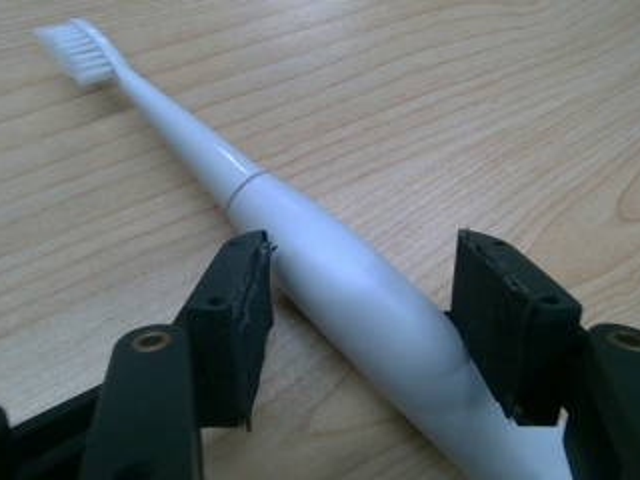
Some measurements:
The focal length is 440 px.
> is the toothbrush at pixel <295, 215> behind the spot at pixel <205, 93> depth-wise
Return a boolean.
false
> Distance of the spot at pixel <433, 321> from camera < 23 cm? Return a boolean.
true
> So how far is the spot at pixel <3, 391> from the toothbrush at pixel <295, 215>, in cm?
8.2 cm
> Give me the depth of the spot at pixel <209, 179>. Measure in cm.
10.6 cm
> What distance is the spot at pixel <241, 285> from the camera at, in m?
0.075 m
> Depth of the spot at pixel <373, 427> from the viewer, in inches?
4.4 in
